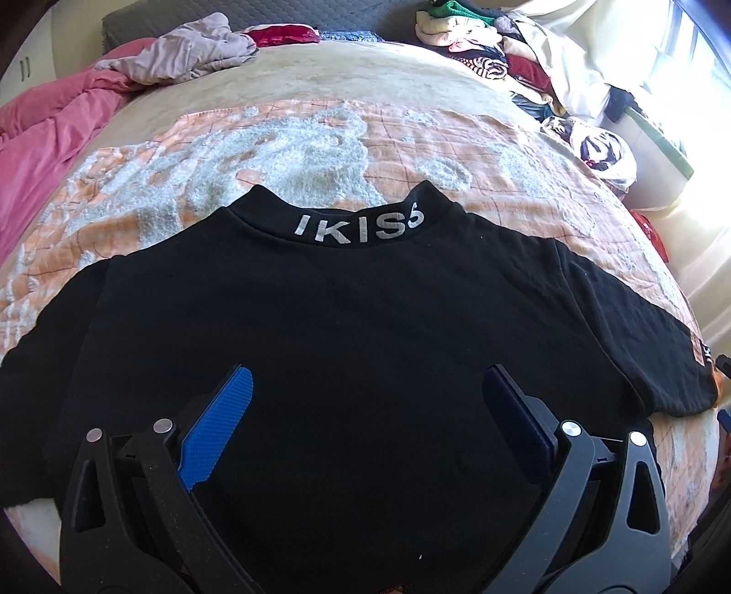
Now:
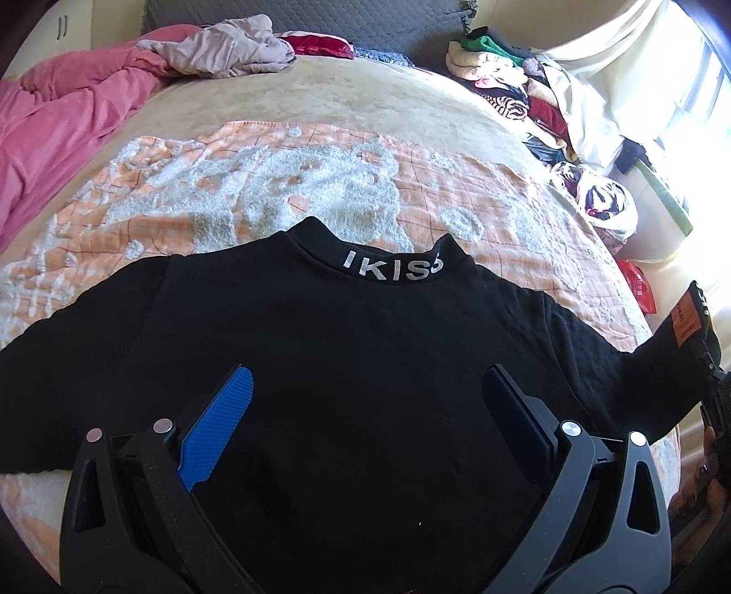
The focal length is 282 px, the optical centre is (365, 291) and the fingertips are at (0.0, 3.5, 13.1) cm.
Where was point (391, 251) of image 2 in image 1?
[357, 210]
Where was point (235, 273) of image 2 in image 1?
[174, 262]
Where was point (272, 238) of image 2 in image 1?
[212, 216]
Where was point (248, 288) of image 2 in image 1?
[184, 276]
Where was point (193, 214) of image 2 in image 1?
[136, 211]
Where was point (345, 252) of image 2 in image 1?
[296, 218]
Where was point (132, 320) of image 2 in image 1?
[76, 331]
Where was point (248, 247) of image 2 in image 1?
[187, 232]
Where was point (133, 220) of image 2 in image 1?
[82, 229]
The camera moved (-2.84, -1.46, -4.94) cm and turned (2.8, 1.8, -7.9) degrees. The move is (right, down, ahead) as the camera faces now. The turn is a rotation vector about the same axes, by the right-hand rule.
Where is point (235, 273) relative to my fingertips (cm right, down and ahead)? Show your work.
In image 1: (174, 262)
Lens distortion: too large to triangulate
Depth ≈ 20.0 cm
Right of the camera ≈ -9.9 cm
Down from the camera ≈ -1.4 cm
Offset = (right, down, depth) - fingertips = (-9.9, -1.4, 20.0) - (0.0, 3.5, 13.1) = (-9.9, -4.9, 6.9) cm
Between the fingers? no
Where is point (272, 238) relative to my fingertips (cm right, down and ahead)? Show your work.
In image 1: (212, 216)
Lens distortion: too large to triangulate
Depth ≈ 22.1 cm
Right of the camera ≈ -7.6 cm
Down from the camera ≈ -4.4 cm
Offset = (right, down, depth) - fingertips = (-7.6, -4.4, 22.1) - (0.0, 3.5, 13.1) = (-7.6, -7.9, 9.0) cm
Between the fingers? no
